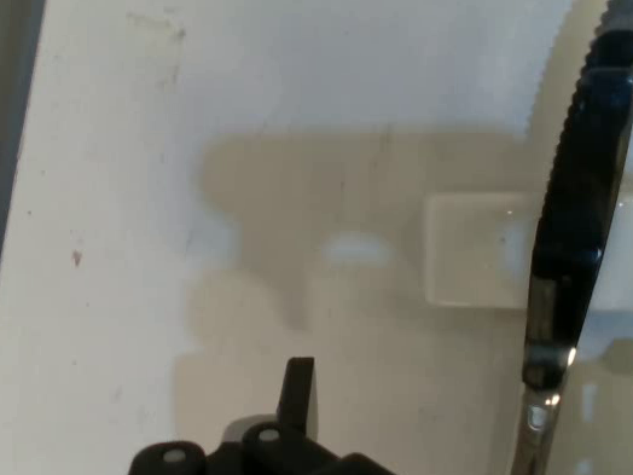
So is the point at <173, 226> further from the camera than 10 cm, would you say?
Answer: yes
What is the distance between the camera and the point at <80, 201>? Use cm.
Answer: 23.9 cm
Camera-to-serrated knife at <582, 201> range? Use cm.
Answer: 18.0 cm
The point at <621, 433> — depth? Use cm.
Answer: 20.8 cm
